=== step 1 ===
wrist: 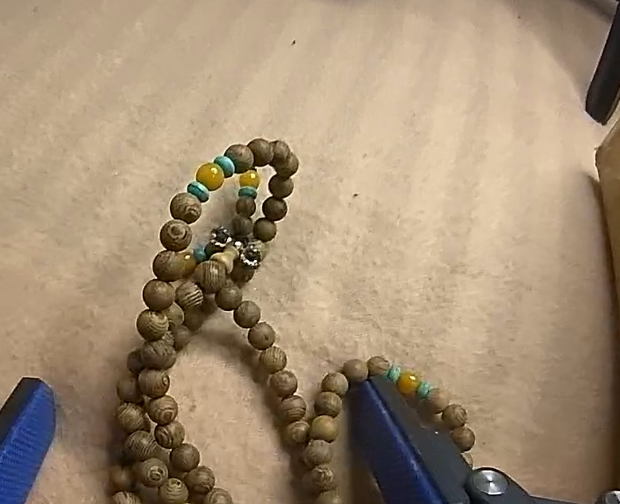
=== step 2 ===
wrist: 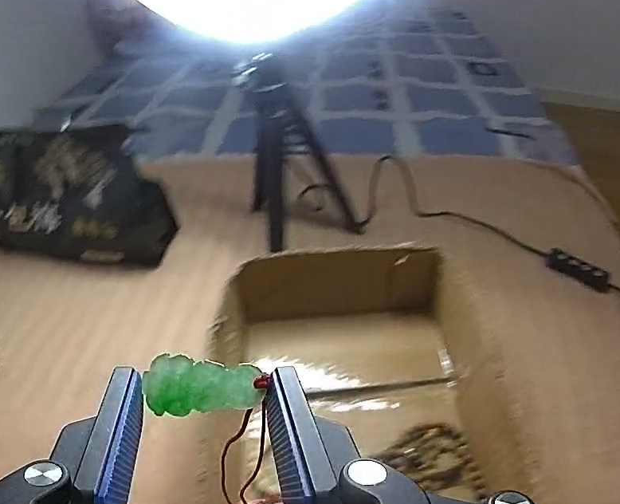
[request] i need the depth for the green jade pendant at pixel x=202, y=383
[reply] 0.118 m
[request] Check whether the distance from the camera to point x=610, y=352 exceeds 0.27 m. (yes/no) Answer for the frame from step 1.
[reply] no
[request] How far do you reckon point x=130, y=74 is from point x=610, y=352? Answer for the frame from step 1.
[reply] 0.190 m
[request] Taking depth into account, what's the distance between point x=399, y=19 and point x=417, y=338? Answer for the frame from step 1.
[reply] 0.143 m
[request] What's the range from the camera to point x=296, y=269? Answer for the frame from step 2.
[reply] 0.376 m
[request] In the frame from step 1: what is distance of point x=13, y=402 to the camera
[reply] 0.089 m
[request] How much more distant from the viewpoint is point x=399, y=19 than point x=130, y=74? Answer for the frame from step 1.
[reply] 0.035 m
